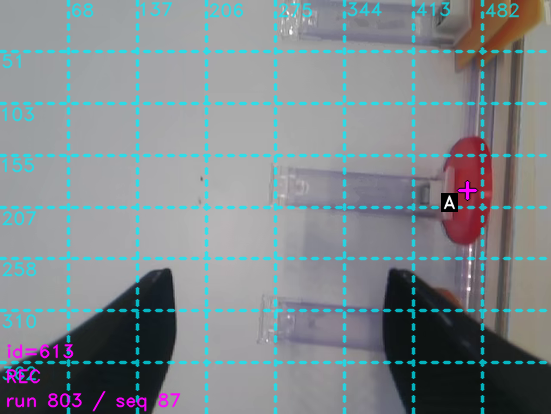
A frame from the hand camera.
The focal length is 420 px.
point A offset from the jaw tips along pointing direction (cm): 18
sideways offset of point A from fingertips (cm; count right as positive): 14
